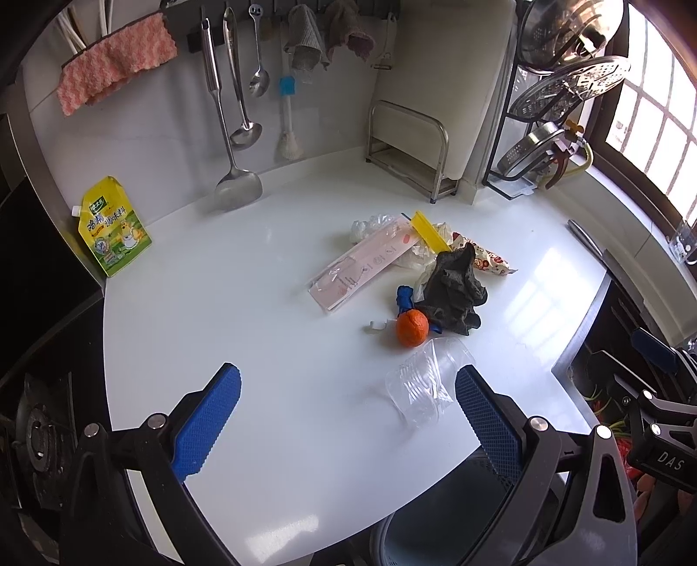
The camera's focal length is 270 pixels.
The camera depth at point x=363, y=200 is 495 mm.
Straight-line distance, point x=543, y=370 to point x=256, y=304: 413 mm.
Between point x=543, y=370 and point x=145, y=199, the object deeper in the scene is point x=145, y=199.
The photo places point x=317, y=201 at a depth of 492 mm.
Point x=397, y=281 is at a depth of 377 mm.
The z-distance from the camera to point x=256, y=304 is 351 mm.
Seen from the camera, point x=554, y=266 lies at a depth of 404 mm.
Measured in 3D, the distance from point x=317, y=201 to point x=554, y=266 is 485 mm.
